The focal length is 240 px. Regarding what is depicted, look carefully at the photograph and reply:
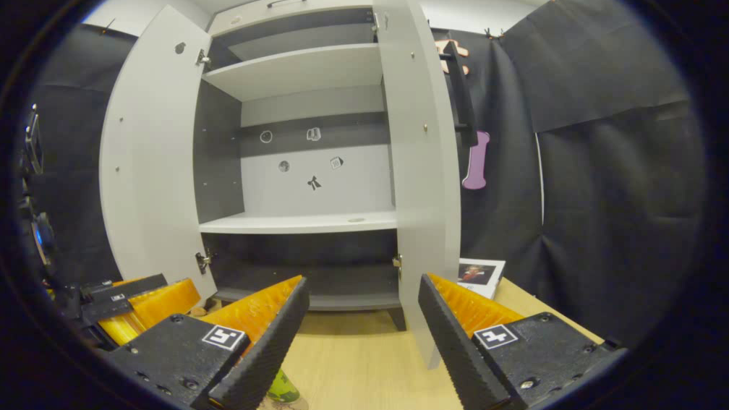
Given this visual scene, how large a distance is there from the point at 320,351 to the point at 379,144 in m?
0.688

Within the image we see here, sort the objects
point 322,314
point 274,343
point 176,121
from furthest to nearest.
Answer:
point 322,314
point 176,121
point 274,343

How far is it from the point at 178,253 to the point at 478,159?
3.639 feet

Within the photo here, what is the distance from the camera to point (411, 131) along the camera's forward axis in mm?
278

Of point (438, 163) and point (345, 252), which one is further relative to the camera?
point (345, 252)

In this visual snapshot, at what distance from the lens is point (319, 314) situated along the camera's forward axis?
0.634 metres

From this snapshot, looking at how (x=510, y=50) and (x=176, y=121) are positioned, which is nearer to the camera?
(x=176, y=121)

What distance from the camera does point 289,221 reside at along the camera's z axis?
1.701 ft

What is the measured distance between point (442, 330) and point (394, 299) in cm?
48.2

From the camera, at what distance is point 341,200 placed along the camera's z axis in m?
0.723

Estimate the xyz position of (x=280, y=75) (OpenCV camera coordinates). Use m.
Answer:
(-0.229, -0.395, 0.506)

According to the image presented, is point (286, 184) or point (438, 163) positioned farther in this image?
point (286, 184)

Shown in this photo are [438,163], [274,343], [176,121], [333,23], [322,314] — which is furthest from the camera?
[322,314]

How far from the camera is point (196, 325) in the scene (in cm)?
6.7

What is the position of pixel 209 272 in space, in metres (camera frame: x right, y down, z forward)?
(-0.400, 0.210, 0.481)

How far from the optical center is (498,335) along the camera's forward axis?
0.067 m

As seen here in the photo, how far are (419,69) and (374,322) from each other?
2.196 ft

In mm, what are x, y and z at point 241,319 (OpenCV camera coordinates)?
(-59, 65, 88)

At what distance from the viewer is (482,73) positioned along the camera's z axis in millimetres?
840

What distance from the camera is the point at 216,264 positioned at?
0.523m

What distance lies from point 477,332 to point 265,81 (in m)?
0.722

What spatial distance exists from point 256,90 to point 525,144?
3.736ft

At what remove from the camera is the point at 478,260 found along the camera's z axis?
0.688 meters
